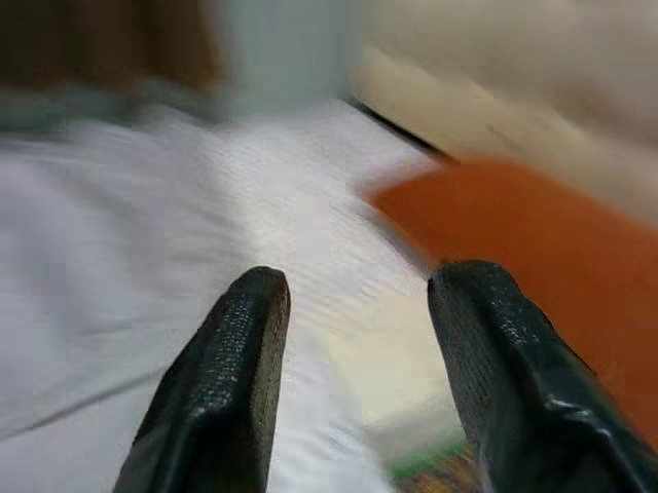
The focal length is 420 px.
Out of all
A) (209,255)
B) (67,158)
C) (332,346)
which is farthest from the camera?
(67,158)

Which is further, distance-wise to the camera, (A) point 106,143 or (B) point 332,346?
(A) point 106,143

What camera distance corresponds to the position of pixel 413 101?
82.3cm

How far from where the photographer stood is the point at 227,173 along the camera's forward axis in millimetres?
770

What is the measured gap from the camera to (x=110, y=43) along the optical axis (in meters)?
0.781

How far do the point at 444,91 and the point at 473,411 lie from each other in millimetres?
764

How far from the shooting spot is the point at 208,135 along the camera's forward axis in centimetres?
85.1

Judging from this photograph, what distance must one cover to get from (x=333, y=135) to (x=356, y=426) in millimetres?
643

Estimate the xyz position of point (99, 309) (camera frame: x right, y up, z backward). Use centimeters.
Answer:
(-25.7, -7.0, -45.7)

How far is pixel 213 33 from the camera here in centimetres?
82.6

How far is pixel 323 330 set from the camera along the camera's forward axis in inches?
17.96

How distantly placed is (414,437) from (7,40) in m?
0.957

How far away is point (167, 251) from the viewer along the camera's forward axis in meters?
0.543

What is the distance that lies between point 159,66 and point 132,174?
25.5 cm

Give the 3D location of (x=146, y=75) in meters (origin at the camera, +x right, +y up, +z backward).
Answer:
(-0.381, 0.353, -0.848)

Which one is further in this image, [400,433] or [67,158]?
[67,158]

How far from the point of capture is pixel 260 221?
0.634 meters

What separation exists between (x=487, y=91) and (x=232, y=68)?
21.84 inches

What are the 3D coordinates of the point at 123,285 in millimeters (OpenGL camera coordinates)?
(-246, -46, -489)

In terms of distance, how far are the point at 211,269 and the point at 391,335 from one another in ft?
0.760

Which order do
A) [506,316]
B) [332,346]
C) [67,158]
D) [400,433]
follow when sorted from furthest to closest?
[67,158], [332,346], [400,433], [506,316]

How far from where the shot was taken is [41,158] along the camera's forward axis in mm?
786

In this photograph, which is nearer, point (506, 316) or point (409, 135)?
point (506, 316)
